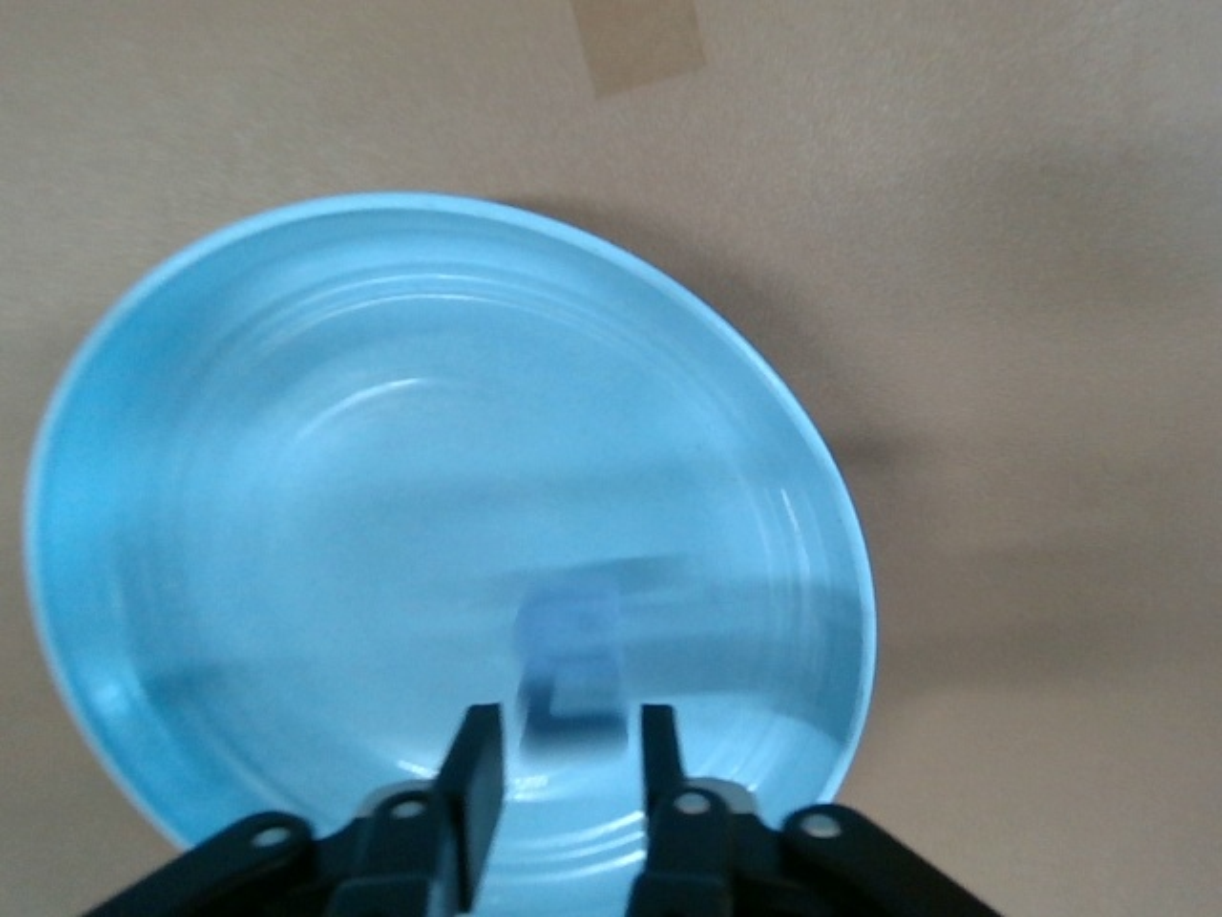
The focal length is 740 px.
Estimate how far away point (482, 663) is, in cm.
19.2
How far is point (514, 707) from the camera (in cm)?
19.4
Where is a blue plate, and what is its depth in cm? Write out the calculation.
Pixel: (251, 480)
Edges: (33, 451), (874, 653)
Apparent size = √((874 − 33)² + (653 − 451)²) = 865 px
True size ≈ 18.9 cm
Distance from the camera = focal length × true size / apparent size = 740 × 18.9 / 865 = 16.2 cm
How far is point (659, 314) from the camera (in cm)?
14.8
